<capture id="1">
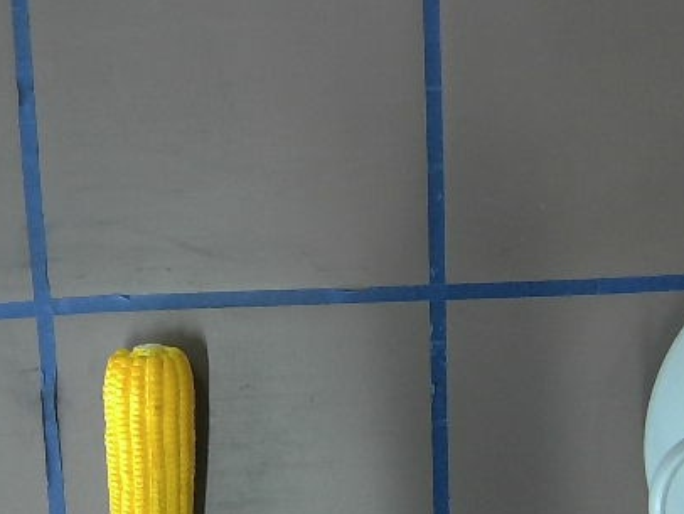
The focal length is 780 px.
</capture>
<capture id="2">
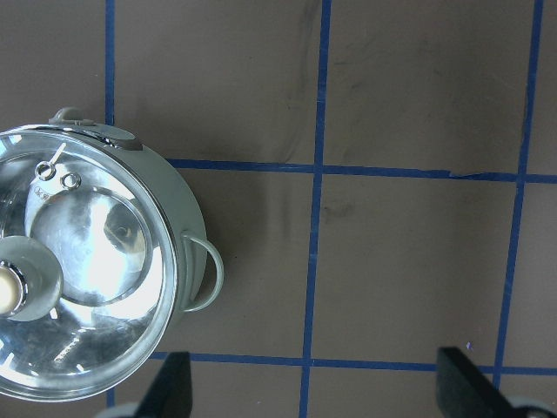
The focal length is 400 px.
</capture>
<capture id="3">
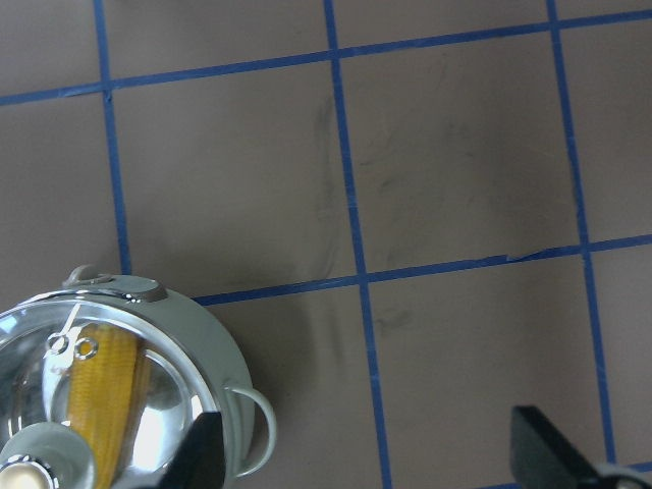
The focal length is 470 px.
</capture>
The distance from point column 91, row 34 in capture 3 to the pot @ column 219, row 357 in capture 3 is 363mm.
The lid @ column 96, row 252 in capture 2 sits 422mm from the camera.
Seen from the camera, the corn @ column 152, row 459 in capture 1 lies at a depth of 432mm.
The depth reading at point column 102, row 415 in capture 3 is 397mm.
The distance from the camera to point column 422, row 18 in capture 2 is 443mm.
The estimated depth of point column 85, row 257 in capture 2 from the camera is 422mm.
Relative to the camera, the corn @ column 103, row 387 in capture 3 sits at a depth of 396mm.
